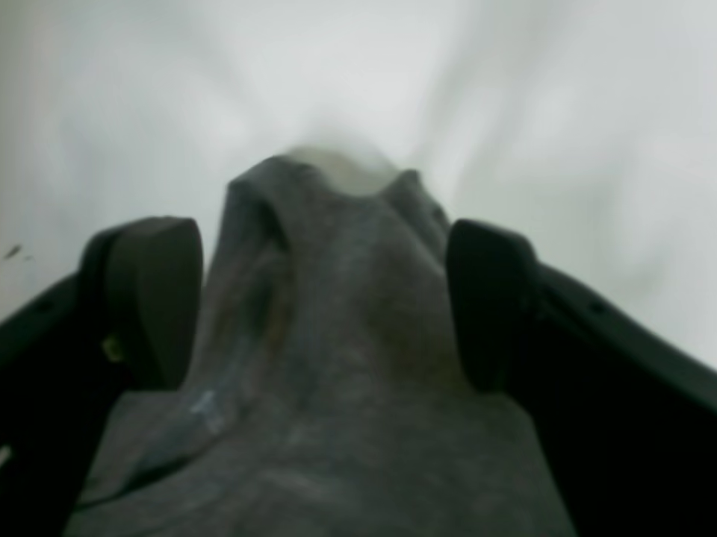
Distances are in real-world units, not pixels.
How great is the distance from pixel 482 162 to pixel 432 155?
0.079 feet

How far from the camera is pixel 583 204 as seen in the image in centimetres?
20.2

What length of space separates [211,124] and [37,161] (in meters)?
0.11

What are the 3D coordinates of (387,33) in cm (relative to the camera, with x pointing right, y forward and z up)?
(1.5, 22.5, 12.9)

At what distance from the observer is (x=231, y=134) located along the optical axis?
22.4 centimetres

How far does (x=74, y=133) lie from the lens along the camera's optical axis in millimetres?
231

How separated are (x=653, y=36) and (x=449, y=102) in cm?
10.1

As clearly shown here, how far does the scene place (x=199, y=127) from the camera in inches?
8.90

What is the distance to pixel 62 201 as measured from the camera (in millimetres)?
223

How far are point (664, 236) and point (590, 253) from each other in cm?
3.3

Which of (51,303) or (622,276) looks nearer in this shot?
(51,303)

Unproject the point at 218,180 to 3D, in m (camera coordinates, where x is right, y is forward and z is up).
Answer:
(-0.077, 0.219, 0.048)

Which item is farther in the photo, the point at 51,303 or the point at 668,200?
the point at 668,200

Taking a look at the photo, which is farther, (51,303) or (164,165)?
(164,165)

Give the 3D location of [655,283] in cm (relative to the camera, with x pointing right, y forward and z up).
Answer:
(13.2, 19.5, -0.7)

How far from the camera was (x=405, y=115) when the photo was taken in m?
0.22

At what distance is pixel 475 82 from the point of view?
21.6 centimetres

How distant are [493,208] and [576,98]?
0.223 feet

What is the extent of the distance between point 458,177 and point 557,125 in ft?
0.17

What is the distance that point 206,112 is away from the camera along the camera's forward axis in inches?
8.94

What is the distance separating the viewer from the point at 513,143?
0.687ft
